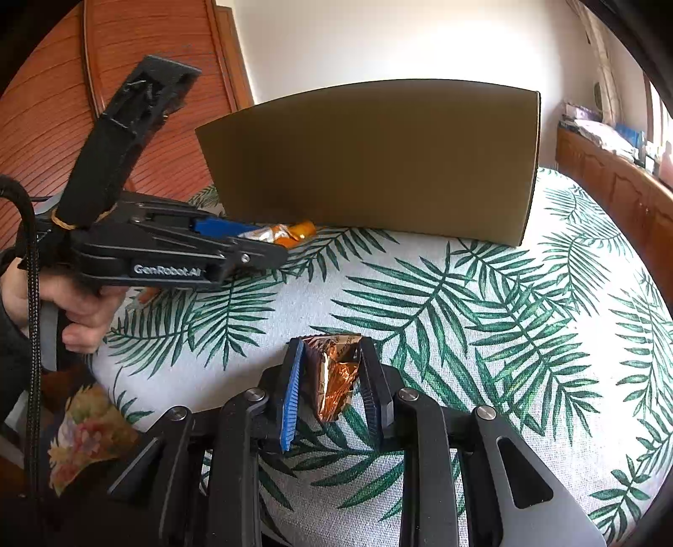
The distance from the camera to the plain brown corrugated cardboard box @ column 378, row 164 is 172 mm.
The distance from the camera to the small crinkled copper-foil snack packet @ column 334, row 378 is 90 mm.
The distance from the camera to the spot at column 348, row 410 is 106 mm.
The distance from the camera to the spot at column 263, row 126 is 180 mm.
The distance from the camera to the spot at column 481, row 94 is 106 mm.
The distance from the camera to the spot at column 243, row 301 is 177 mm.
